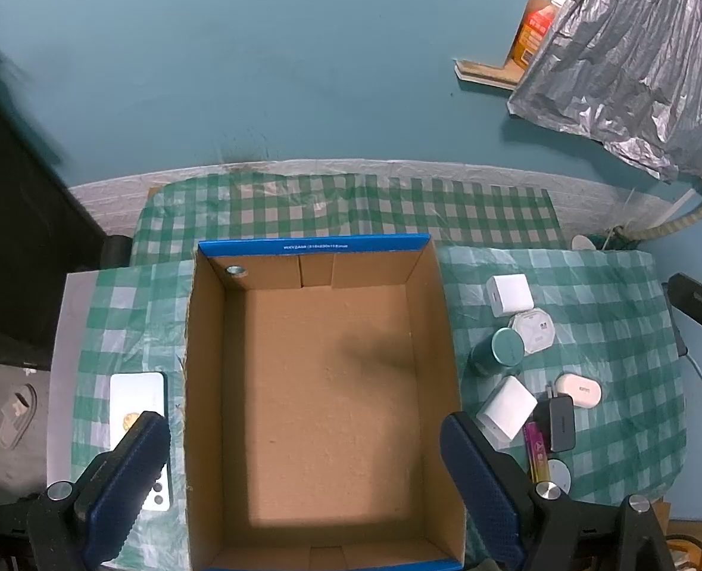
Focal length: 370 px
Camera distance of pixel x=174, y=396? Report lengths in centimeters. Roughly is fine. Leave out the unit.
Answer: 37
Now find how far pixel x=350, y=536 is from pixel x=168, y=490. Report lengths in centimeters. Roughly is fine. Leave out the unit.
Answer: 21
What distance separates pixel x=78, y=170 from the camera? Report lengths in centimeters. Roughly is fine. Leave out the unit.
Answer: 76
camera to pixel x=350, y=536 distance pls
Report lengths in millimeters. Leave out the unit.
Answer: 323
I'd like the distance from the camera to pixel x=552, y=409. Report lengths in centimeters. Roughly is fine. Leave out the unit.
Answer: 36
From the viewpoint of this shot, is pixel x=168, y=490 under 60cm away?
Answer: yes
